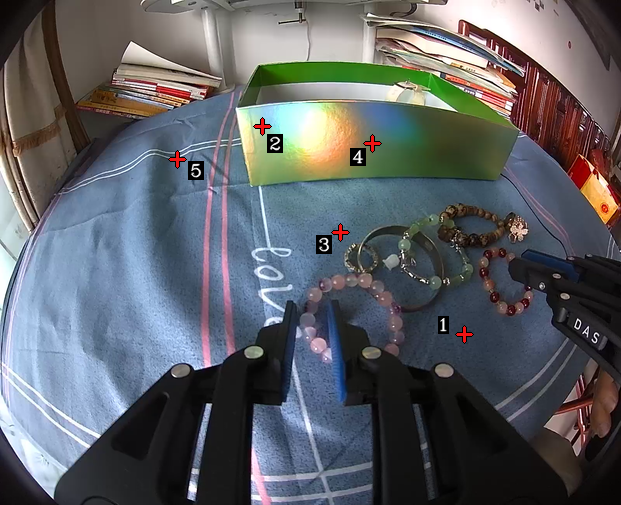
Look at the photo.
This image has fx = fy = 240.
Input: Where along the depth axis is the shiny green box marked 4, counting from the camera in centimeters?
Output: About 17.2 centimetres
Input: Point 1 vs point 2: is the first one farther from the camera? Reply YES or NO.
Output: NO
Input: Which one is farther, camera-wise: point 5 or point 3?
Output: Point 5
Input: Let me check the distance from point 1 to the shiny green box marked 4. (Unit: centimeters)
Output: About 15.3 centimetres
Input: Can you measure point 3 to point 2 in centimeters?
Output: About 9.5 centimetres
